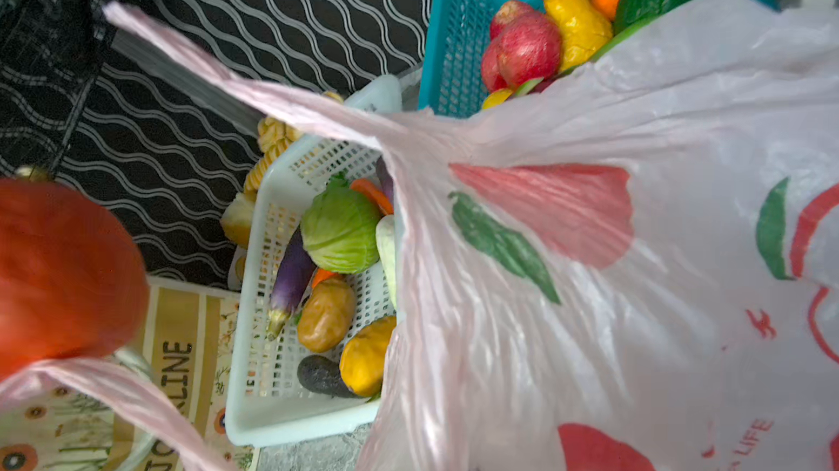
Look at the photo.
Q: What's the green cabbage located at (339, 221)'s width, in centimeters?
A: 9.9 cm
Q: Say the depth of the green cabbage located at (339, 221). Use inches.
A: 16.5 in
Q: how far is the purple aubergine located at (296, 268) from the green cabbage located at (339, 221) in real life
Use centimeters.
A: 9.9 cm
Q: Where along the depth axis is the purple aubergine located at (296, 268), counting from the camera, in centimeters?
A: 46.8 cm
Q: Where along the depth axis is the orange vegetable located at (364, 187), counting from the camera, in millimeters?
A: 471 mm
